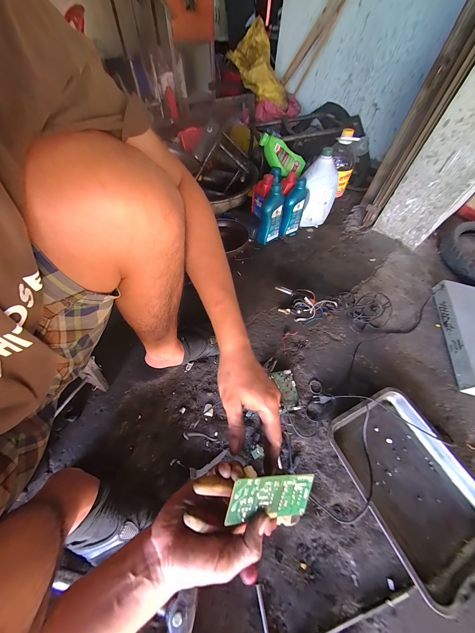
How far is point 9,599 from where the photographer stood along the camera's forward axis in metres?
0.13

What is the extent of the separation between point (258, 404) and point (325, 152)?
41.60 inches

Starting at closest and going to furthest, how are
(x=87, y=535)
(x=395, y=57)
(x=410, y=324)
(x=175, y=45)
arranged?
(x=87, y=535) → (x=410, y=324) → (x=395, y=57) → (x=175, y=45)

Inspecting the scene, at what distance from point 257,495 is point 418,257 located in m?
1.16

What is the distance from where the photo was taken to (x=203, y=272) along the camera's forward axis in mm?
318

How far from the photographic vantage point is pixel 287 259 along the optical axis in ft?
3.00

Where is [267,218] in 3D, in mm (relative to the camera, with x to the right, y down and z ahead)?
(131, -423, 904)

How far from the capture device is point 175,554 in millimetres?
226

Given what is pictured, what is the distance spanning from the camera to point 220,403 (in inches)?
23.67

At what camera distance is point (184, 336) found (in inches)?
23.04

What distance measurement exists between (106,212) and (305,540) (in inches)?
27.08

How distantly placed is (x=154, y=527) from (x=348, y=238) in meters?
1.17

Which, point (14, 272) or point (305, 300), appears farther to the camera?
point (305, 300)

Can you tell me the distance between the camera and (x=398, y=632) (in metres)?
0.39

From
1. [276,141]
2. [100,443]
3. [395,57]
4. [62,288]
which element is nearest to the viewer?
[62,288]

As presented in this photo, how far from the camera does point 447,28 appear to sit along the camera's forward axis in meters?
0.89

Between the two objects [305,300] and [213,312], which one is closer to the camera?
[213,312]

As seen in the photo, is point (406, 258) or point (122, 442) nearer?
point (122, 442)

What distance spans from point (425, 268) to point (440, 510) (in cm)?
85.5

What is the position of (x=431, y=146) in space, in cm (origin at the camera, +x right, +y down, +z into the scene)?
(69.9, -61.3, 75.6)

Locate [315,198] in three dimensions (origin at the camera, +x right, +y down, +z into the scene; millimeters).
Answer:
(363, -548, 974)

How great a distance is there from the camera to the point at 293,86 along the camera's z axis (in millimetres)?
1426

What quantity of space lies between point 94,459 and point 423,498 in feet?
2.58
